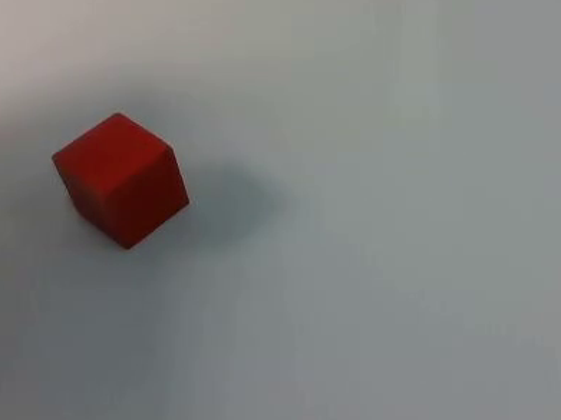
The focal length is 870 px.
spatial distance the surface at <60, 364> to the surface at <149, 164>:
11.9 cm.
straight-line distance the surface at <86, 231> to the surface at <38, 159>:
7.8 cm.
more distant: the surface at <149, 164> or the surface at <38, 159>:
The surface at <38, 159>.
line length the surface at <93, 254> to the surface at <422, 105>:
23.1 cm.
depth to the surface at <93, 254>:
52.5 cm.
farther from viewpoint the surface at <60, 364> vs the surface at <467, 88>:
The surface at <467, 88>.
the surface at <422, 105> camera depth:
57.6 cm.
